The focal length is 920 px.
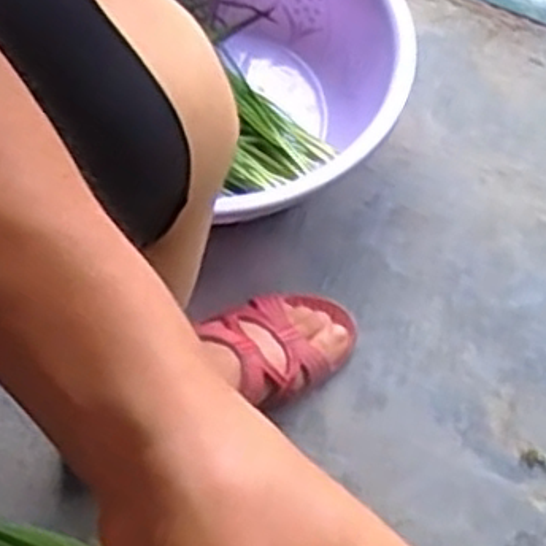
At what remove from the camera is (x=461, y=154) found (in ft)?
2.842

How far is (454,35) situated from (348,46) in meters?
0.147

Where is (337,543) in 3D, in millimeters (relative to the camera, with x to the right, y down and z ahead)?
(16, 67, 232)

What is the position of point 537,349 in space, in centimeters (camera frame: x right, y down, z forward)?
(22.2, 6.5, 76.2)

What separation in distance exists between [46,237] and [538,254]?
0.624 metres

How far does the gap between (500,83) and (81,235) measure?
0.750m

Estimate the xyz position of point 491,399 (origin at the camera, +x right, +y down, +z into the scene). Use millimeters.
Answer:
(178, 103, 744)

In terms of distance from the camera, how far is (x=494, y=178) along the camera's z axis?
850mm

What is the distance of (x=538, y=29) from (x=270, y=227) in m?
0.380

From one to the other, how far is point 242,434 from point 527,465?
0.530 m

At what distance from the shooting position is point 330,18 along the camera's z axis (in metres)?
0.912

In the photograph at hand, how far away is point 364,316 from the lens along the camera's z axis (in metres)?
0.795

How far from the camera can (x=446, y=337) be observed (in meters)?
0.768

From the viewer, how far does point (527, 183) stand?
844 millimetres

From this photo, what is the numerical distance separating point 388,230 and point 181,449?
2.014 feet

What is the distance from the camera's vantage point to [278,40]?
0.965m

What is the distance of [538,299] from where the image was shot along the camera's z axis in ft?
2.587

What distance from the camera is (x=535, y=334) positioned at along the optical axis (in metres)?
0.770
